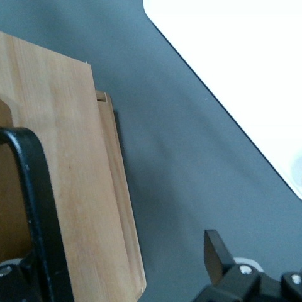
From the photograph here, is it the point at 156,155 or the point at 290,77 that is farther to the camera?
the point at 156,155

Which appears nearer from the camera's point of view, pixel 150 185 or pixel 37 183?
pixel 37 183

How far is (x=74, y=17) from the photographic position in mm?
427

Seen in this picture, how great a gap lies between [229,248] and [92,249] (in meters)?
0.235

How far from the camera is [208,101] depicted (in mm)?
348

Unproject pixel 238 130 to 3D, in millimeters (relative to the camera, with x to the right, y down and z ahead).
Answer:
(120, -29, 336)

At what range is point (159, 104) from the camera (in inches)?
14.95

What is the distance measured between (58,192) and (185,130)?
23.0 centimetres

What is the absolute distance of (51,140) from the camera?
7.33 inches

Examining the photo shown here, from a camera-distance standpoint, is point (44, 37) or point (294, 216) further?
point (44, 37)

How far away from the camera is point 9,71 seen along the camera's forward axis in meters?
0.166

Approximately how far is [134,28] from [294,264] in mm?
411

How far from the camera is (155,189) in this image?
15.67 inches

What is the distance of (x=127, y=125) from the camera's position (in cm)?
40.7

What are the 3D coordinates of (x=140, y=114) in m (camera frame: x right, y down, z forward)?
(-0.018, -0.060, 0.395)

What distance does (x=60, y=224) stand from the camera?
6.98 inches

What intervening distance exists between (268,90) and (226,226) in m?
0.197
